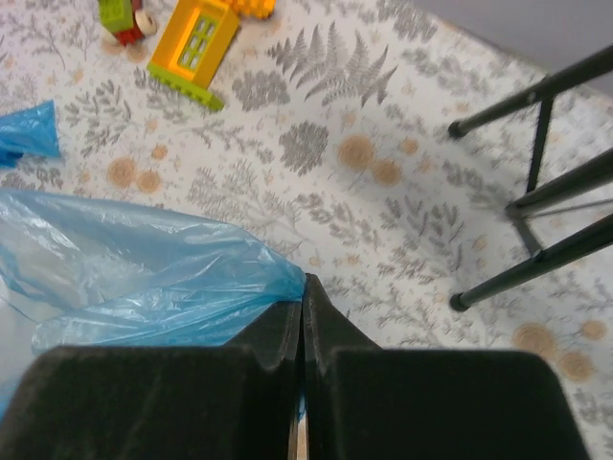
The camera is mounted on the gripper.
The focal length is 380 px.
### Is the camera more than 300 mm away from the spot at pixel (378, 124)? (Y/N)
Y

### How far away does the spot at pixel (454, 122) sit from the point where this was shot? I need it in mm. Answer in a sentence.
The camera sees the spot at pixel (454, 122) at a depth of 388 mm.

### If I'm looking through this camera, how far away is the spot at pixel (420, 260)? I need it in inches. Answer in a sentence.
The spot at pixel (420, 260) has a depth from the camera of 15.4 in.

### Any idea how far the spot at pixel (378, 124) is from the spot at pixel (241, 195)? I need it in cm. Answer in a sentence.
The Euclidean distance from the spot at pixel (378, 124) to the spot at pixel (241, 195) measures 17.4 cm.

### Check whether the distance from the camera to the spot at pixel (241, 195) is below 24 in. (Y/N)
Y

